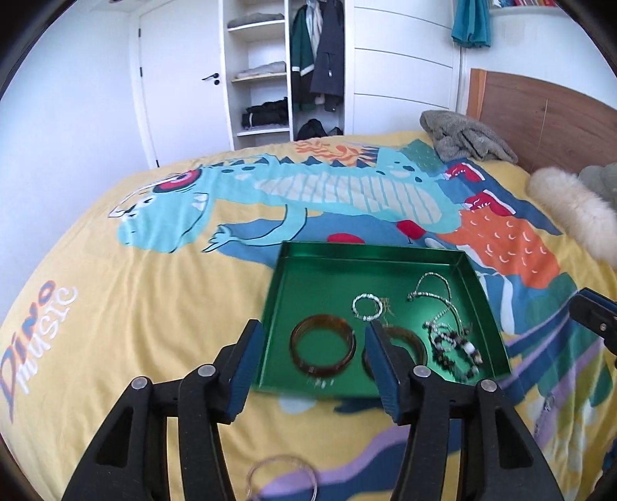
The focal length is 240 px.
Estimate the camera's range to the point at (469, 271).
12.3 in
in the picture how much farther away the point at (321, 59) is than the point at (406, 155)
8.4 in
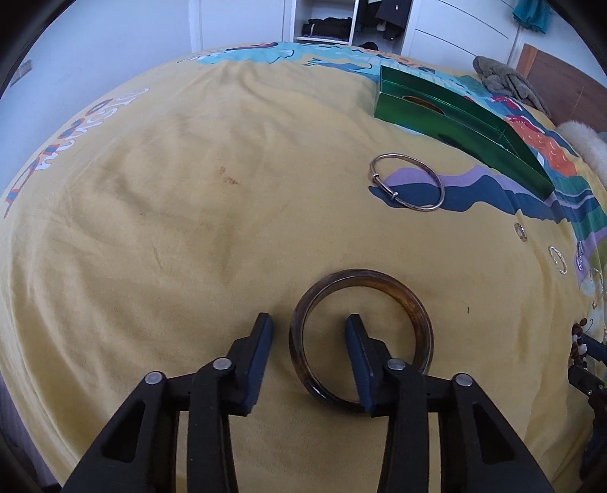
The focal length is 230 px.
Estimate the camera's range to the point at (486, 301).
4.8 in
in the picture how much farther away the point at (268, 175) is than the point at (146, 354)
2.8 in
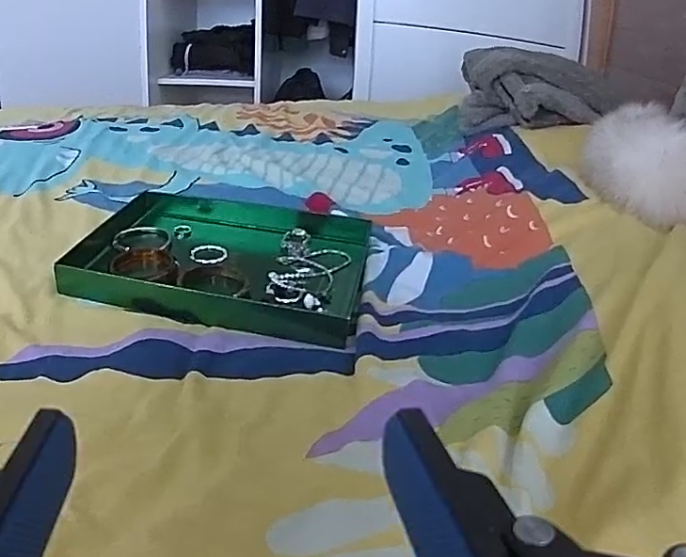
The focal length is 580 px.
Estimate the camera's range to the point at (58, 288).
21.1 in
in the picture how much farther away the point at (66, 195) is than the point at (558, 214)
4.3 in
